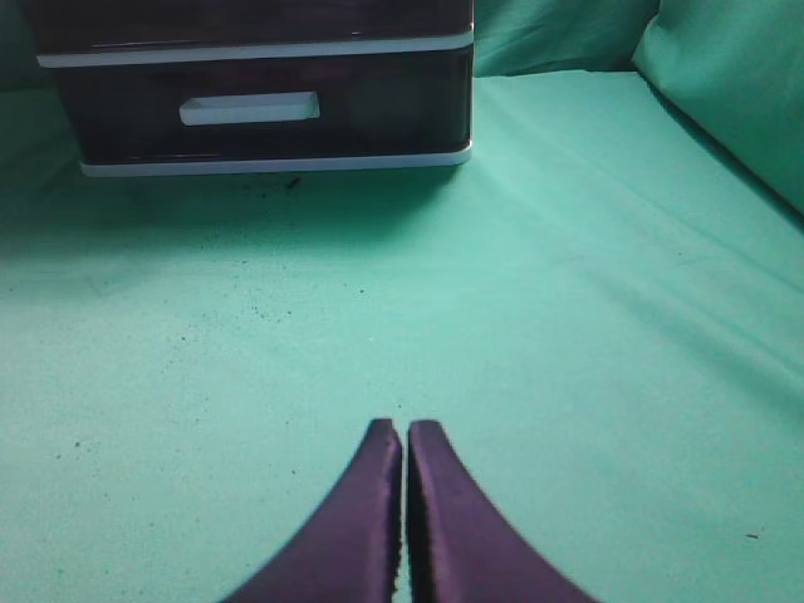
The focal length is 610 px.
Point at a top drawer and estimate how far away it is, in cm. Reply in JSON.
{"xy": [68, 25], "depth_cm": 40.6}
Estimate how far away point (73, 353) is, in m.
0.327
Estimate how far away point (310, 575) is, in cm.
6.7
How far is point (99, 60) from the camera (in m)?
0.420
